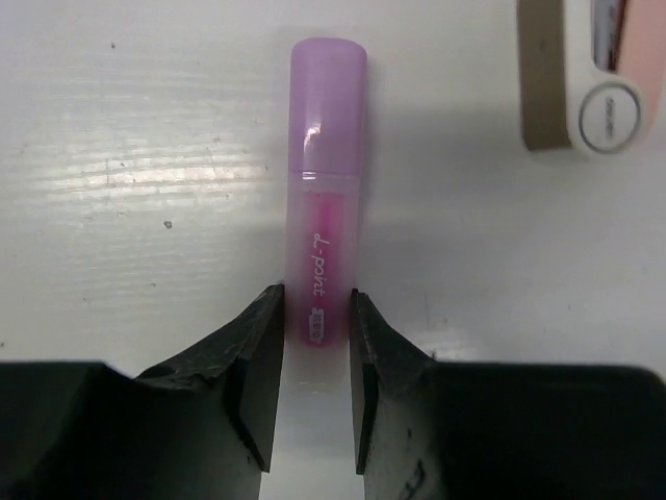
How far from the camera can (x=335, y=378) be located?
0.148 meters

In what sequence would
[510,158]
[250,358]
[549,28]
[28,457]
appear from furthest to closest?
[510,158] > [549,28] > [250,358] > [28,457]

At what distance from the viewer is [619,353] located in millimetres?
167

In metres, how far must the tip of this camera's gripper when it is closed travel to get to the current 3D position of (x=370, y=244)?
0.028

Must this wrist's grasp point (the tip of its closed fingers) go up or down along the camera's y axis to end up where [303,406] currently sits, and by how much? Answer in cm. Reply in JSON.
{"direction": "down", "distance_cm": 4.3}

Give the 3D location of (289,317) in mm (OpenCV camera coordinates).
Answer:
(-15, 21, 139)

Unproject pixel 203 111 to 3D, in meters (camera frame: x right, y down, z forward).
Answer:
(-0.043, -0.047, 0.136)

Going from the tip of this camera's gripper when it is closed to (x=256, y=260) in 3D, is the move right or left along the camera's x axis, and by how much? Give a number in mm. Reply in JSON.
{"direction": "left", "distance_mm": 21}

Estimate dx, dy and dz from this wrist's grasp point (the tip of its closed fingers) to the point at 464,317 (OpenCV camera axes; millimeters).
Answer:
(57, 8, 9)

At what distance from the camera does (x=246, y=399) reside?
3.22 inches

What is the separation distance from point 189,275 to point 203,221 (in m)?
0.020

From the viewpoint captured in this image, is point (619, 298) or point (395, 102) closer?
point (395, 102)

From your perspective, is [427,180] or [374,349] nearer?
[374,349]

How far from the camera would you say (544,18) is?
12.6 centimetres

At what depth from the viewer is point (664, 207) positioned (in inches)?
6.21

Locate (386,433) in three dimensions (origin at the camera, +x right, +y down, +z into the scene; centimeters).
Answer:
(0.7, 2.3, 5.2)

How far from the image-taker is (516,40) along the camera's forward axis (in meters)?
0.141

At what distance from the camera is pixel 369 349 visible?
0.089 metres

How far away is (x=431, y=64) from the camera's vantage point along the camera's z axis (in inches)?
5.52

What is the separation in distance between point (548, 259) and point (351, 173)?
8.7 cm

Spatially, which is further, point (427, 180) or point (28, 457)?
point (427, 180)

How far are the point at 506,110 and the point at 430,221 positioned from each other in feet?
0.156

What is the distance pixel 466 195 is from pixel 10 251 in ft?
0.529

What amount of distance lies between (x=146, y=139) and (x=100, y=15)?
0.040m

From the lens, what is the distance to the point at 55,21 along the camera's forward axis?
128 mm

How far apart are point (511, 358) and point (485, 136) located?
0.287 ft

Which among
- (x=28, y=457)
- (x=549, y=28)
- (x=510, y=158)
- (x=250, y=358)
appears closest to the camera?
(x=28, y=457)
